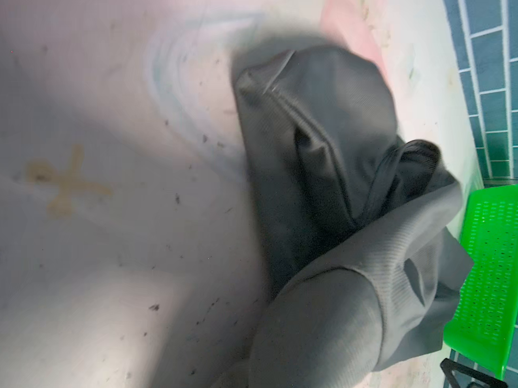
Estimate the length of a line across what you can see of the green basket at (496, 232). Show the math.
Actual span ~ 32.0 cm
Opposite edges: (474, 361), (504, 186)
Span in pixels = sqrt((504 - 474)**2 + (361 - 186)**2) = 178 px
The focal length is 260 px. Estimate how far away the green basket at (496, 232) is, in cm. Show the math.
Depth = focal length * actual span / span in pixels = 260 * 32.0 / 178 = 46.7 cm
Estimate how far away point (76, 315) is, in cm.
9.4
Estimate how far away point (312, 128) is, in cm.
13.7
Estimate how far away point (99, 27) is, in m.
0.088
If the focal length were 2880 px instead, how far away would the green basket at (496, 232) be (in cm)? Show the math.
Depth = focal length * actual span / span in pixels = 2880 * 32.0 / 178 = 517.8 cm
